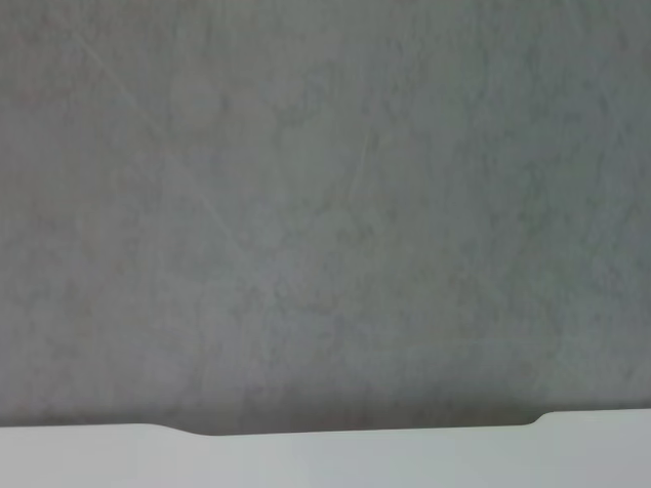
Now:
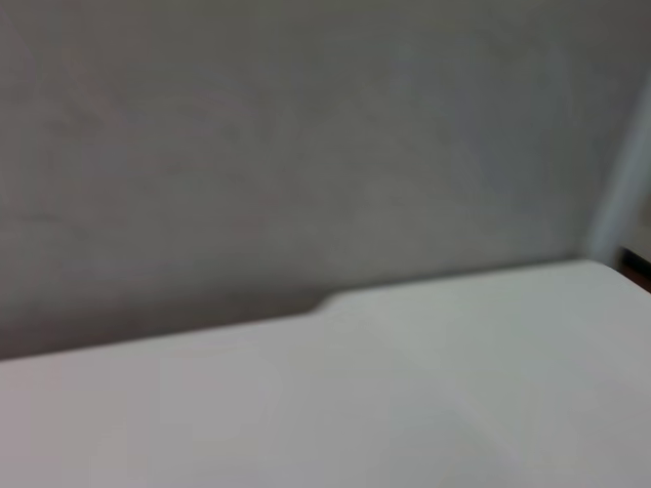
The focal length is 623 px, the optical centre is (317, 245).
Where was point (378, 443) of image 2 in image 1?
out of view
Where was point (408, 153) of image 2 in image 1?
[593, 267]
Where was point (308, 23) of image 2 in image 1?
[513, 151]
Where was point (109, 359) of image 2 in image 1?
[341, 437]
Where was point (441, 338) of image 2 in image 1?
[644, 448]
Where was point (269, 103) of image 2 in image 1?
[479, 215]
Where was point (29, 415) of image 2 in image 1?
[289, 471]
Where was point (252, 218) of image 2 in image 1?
[458, 318]
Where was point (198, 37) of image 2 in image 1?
[430, 159]
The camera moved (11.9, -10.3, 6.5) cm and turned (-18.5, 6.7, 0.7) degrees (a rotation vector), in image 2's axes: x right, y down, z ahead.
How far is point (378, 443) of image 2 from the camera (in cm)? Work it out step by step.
In image 1: out of view, so can't triangulate
Depth: about 45.9 cm
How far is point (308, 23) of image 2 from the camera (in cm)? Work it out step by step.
In image 1: (513, 151)
Lens distortion: small
Corrected for the turn = (513, 151) rotated by (18.5, -6.7, -0.7) degrees = (449, -69)
Disparity in x = 449 - 308 = 141 px
Pixels from centre = 449 - 317 = 132 px
Depth = (focal length * move right - pixels from centre * move ahead) / disparity = (623 * 11.9 - 132 * 6.5) / 141 = (7413.7 - 858) / 141 = 6555.7 / 141 = 46.5 cm
